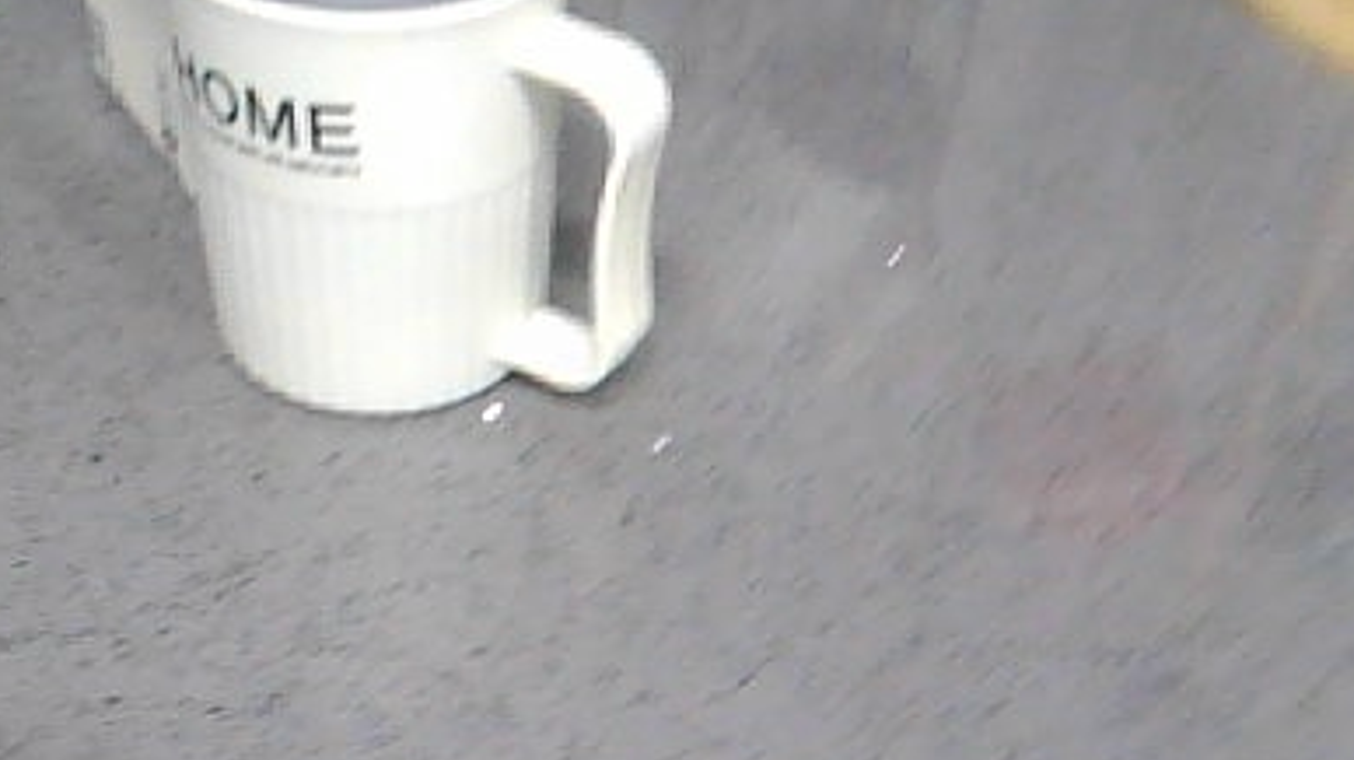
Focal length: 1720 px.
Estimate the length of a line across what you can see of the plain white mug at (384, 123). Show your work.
Physical size ≈ 9.9 cm
Edges: (187, 148), (666, 88)
Size in the image = √((666 − 187)² + (148 − 88)²) = 483 px
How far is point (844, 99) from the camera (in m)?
0.492
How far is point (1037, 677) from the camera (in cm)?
34.1
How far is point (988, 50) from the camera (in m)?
0.515
